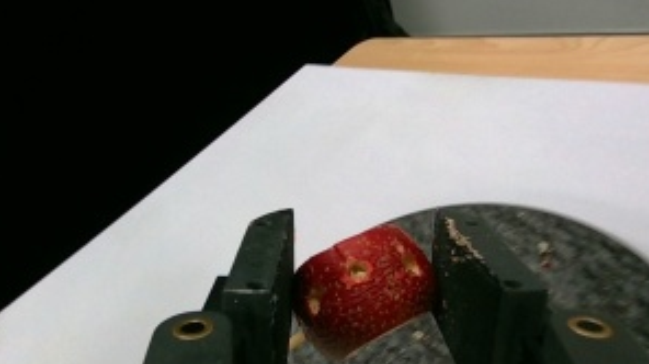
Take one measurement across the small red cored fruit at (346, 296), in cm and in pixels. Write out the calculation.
Physical size ≈ 2.9 cm
Edge pixels: (300, 323), (424, 253)
Size in pixels = √((424 - 300)² + (323 - 253)²) = 142 px
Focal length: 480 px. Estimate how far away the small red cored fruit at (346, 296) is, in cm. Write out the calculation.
Distance = focal length · physical size / size in pixels = 480 · 2.9 / 142 = 9.8 cm
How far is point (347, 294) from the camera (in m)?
0.091
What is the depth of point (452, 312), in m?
0.088
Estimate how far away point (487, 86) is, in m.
0.391
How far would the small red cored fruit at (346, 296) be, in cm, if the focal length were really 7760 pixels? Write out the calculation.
Distance = focal length · physical size / size in pixels = 7760 · 2.9 / 142 = 158.5 cm
